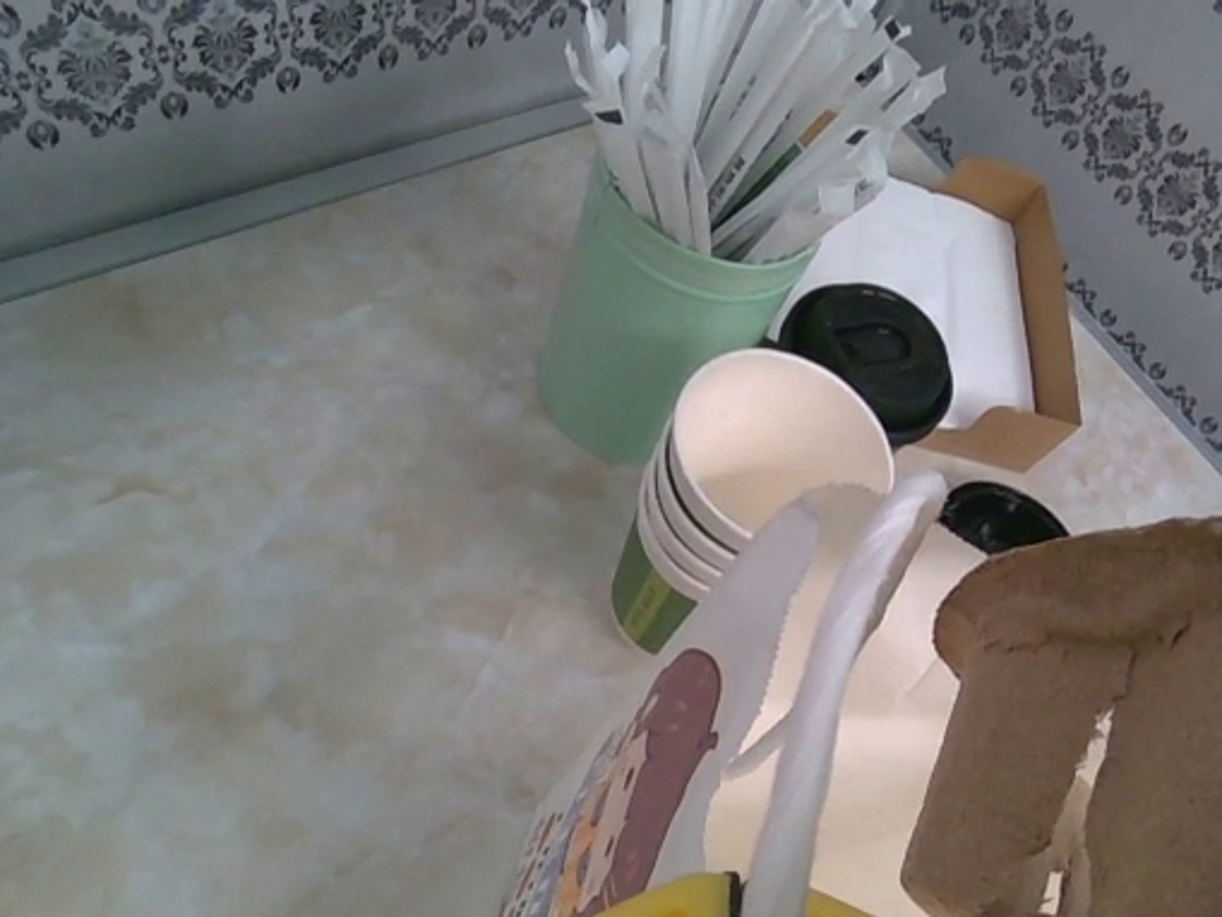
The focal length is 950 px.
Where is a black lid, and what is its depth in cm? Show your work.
Pixel: (867, 363)
Opposite edges: (808, 295), (947, 410)
Span in the image = sqrt((947 - 808)^2 + (410 - 295)^2) = 180 px
Actual span ≈ 8.5 cm
Depth = focal length * actual span / span in the image = 950 * 8.5 / 180 = 44.9 cm
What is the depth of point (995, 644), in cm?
13.4
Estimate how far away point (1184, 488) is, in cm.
66.2
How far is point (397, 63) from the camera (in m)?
0.531
